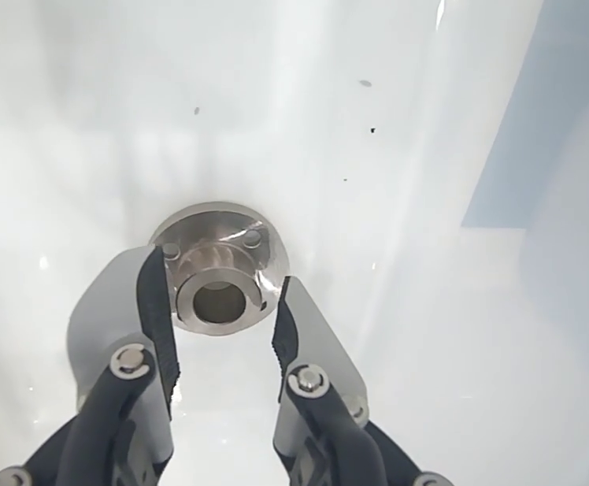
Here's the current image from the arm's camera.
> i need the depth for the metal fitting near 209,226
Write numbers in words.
Thirteen centimetres
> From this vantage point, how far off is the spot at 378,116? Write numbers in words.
Fourteen centimetres
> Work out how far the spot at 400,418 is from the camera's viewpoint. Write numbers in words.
Twenty-three centimetres
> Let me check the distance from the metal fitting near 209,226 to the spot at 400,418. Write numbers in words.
Seventeen centimetres
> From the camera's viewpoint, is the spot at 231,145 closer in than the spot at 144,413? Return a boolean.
False
